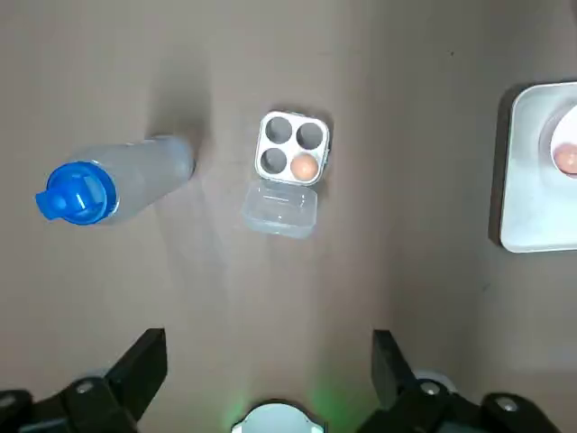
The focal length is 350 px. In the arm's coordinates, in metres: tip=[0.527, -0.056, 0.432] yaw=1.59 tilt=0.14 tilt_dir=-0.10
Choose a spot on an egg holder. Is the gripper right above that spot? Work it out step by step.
Egg holder: at (289, 135)
Spot straight below the gripper: (293, 184)
Error right in the picture ~ -0.005 m
Error up in the picture ~ 0.075 m
Picture right, in the arm's axes = (cos(yaw), sin(yaw)) = (cos(1.59), sin(1.59)) = (-0.019, 1.000)
Picture up, in the arm's axes = (-sin(yaw), cos(yaw)) = (-1.000, -0.019)
Move = error right * picture right + error up * picture up = -0.005 * (-0.019, 1.000) + 0.075 * (-1.000, -0.019) = (-0.075, -0.006) m
Target = tip + move = (0.527, -0.056) + (-0.075, -0.006) = (0.452, -0.062) m
Length of the move = sqrt((-0.075)**2 + (-0.006)**2) = 0.075 m
Lined up (within 0.02 m)? 0.075 >= 0.02, so no
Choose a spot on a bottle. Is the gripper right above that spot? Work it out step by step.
Bottle: at (105, 184)
Spot straight below the gripper: (293, 184)
Error right in the picture ~ -0.182 m
Error up in the picture ~ 0.037 m
Picture right, in the arm's axes = (cos(yaw), sin(yaw)) = (cos(1.59), sin(1.59)) = (-0.019, 1.000)
Picture up, in the arm's axes = (-sin(yaw), cos(yaw)) = (-1.000, -0.019)
Move = error right * picture right + error up * picture up = -0.182 * (-0.019, 1.000) + 0.037 * (-1.000, -0.019) = (-0.034, -0.183) m
Target = tip + move = (0.527, -0.056) + (-0.034, -0.183) = (0.493, -0.239) m
Length of the move = sqrt((-0.034)**2 + (-0.183)**2) = 0.186 m
Lined up (within 0.02 m)? 0.186 >= 0.02, so no
